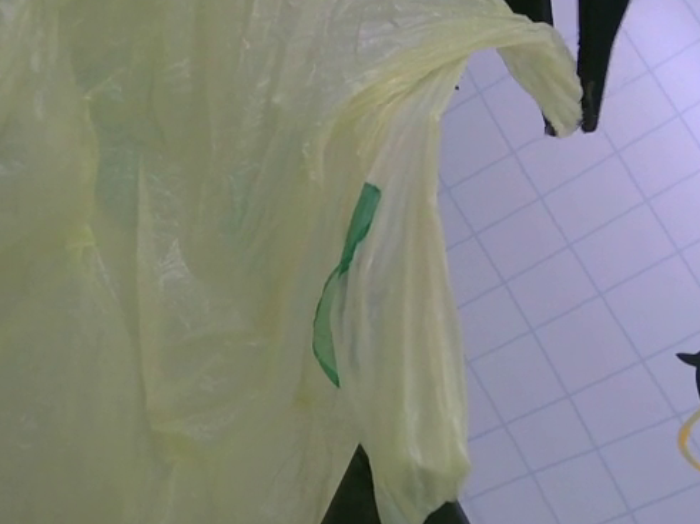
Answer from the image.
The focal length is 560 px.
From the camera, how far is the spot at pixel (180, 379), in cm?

25.5 centimetres

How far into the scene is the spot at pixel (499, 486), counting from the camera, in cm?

62.1 centimetres

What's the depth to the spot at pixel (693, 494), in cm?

55.8 centimetres

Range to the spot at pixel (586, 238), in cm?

59.9 centimetres

